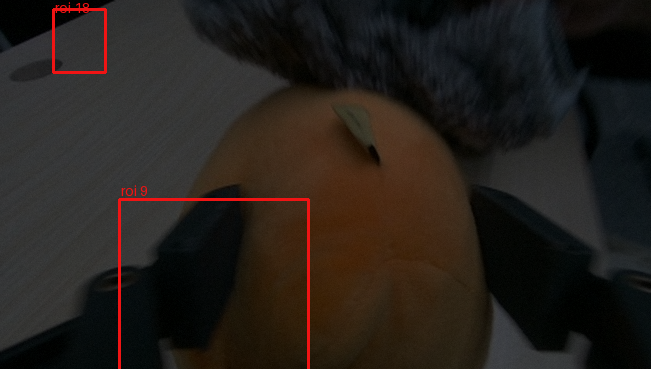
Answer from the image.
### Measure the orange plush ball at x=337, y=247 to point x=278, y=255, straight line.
14 mm

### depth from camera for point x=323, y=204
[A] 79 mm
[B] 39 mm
A

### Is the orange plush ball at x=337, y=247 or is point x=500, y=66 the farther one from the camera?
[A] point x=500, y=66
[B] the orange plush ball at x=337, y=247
A

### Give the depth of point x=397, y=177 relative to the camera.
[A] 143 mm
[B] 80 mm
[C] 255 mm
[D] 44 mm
B

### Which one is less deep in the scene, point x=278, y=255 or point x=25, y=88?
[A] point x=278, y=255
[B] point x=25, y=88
A

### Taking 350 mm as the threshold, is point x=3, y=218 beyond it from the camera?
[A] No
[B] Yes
A

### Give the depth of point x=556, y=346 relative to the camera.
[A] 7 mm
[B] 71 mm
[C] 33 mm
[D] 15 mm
B

